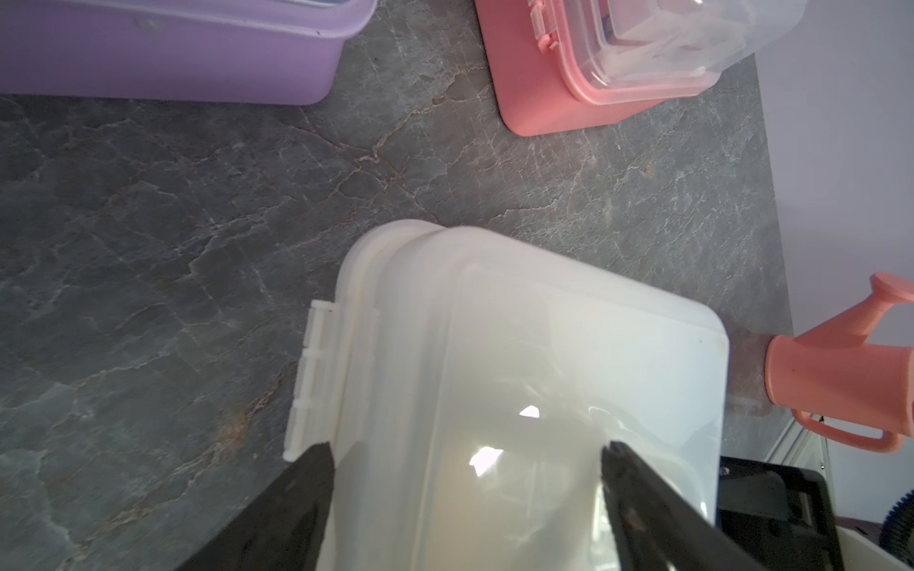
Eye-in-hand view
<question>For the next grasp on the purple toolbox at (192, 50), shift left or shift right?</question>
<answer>left</answer>
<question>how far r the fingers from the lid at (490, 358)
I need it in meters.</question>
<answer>0.033 meters</answer>
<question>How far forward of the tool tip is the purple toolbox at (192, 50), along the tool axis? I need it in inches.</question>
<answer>2.9 inches</answer>
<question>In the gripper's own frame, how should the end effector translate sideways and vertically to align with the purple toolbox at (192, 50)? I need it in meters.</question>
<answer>left: 0.095 meters, up: 0.105 meters</answer>
